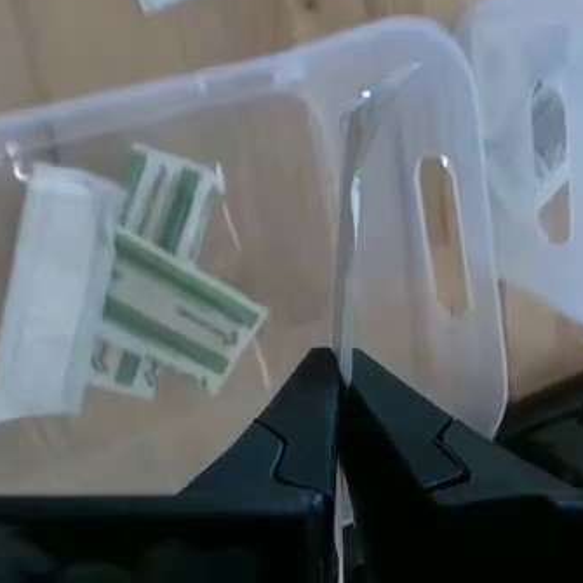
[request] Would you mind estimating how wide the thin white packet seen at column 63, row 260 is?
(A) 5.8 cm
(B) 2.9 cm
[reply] (B)
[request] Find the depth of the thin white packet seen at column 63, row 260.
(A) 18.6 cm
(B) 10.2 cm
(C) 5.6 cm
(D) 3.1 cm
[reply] (A)
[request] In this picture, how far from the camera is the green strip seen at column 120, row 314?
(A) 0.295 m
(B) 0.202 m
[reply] (B)
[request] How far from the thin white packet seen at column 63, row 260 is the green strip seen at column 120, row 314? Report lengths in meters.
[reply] 0.029 m
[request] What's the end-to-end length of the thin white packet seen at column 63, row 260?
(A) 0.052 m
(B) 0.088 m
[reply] (B)
